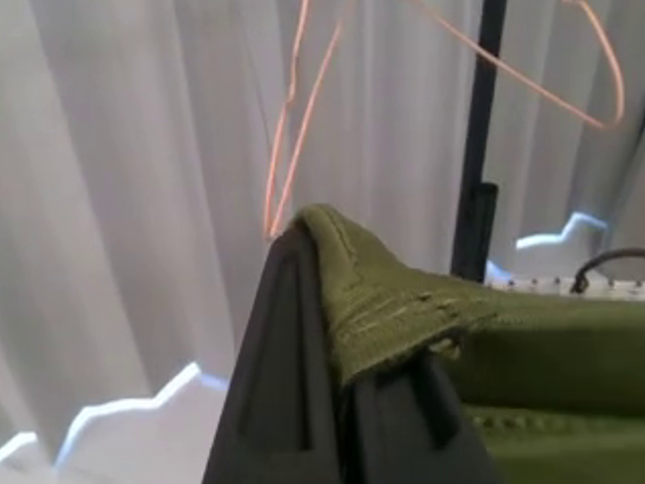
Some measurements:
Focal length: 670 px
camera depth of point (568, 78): 1.59 meters
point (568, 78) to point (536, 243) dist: 0.48 meters
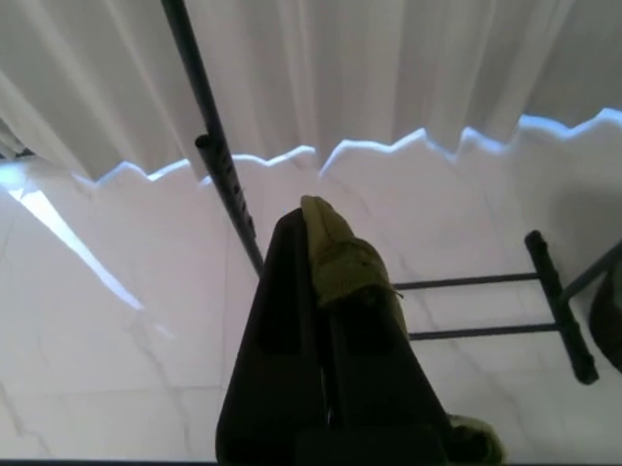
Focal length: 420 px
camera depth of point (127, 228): 1.35 meters
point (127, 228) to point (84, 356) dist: 0.43 meters
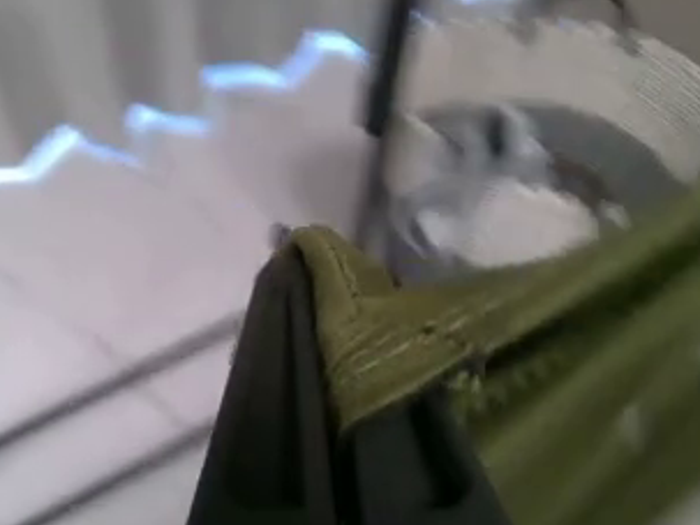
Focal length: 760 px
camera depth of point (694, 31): 1.56 meters
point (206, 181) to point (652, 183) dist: 0.76 meters
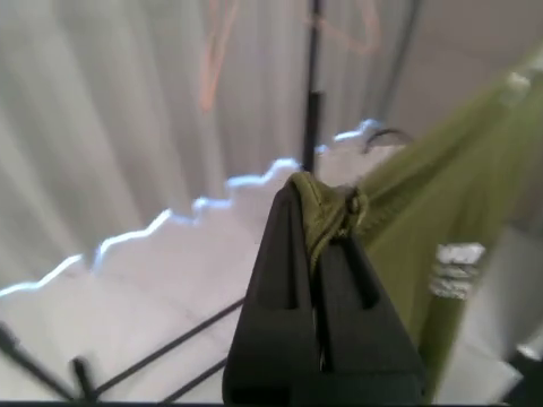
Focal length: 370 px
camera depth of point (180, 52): 1.15 meters
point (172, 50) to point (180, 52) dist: 0.03 meters
